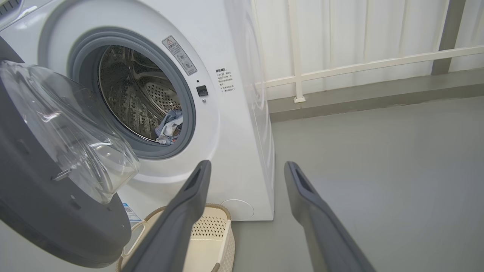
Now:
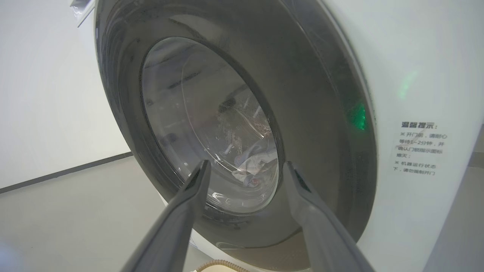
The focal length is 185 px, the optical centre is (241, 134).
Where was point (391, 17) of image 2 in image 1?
[197, 30]
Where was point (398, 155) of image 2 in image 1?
[220, 84]
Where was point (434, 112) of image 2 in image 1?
[223, 64]
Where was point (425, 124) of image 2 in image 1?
[222, 69]
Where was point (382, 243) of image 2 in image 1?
[234, 132]
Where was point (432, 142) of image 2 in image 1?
[228, 76]
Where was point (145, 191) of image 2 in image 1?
hidden
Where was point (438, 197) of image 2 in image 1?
[239, 98]
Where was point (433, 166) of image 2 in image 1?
[232, 86]
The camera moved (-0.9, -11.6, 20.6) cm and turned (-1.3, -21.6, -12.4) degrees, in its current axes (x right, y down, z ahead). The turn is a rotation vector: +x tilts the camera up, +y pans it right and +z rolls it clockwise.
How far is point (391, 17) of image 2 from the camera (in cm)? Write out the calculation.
Same point in image 1: (197, 30)
Lens distortion: too large to triangulate
Estimated depth ≈ 11.3 cm
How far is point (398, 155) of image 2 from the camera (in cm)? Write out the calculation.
Same point in image 1: (220, 84)
Lens distortion: small
With the camera's turn undone = (220, 84) rotated by (1.3, 21.6, 12.4) degrees = (303, 82)
Shift in x = 303 − 398 = -95 px
Pixels from centre = 303 − 241 = 62 px
Depth = (focal length × move right − pixels from centre × move ahead) / shift = (185 × (-0.9) − 62 × 20.6) / (-95) = (-166.5 − 1277.2) / (-95) = -1443.7 / (-95) = 15.2 cm
